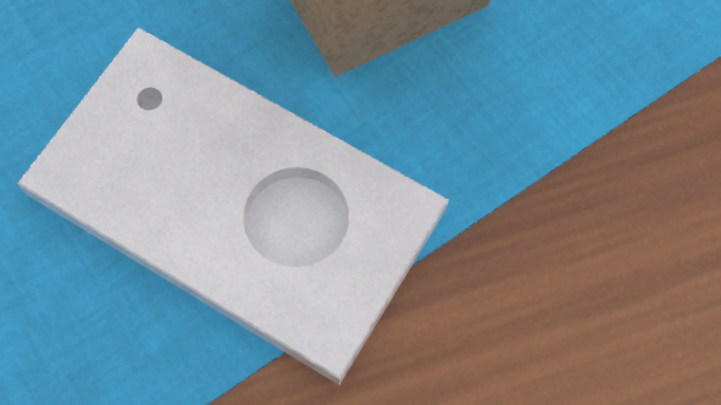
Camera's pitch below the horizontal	69°
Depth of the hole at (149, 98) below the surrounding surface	6 millimeters
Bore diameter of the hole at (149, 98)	7 millimeters
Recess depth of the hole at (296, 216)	7 millimeters
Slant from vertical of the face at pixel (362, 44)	0°
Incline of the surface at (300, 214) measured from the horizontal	0°
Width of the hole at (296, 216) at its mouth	27 millimeters
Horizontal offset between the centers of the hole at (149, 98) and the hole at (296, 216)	52 millimeters
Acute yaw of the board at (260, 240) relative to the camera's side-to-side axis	31°
